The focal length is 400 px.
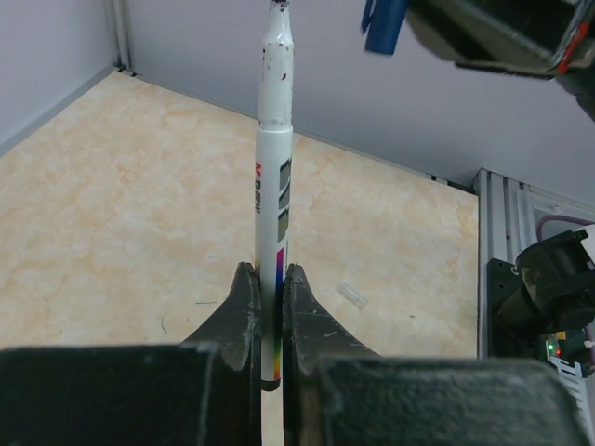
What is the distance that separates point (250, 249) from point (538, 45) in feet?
1.386

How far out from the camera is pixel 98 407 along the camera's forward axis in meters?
0.030

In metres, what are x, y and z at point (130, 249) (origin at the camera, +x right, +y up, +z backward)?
(-0.213, -0.034, -0.500)

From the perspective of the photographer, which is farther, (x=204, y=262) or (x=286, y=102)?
(x=204, y=262)

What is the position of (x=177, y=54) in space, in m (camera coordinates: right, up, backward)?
(-0.233, 0.326, -0.760)

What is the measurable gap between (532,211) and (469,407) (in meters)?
0.772

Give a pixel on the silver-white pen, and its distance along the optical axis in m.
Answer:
(275, 168), 0.106 m

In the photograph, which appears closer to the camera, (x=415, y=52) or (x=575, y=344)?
(x=575, y=344)

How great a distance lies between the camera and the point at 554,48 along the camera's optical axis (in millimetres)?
162

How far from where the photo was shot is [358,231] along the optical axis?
1.965 ft

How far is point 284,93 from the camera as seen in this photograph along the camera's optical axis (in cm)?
9.9

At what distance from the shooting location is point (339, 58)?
67.7cm

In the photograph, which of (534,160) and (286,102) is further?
(534,160)

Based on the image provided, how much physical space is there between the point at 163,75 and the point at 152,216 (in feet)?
1.312

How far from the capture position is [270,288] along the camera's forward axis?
12.0cm

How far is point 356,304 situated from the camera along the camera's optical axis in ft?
1.694

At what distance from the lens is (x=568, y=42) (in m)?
0.163

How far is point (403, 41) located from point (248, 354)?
66.1cm
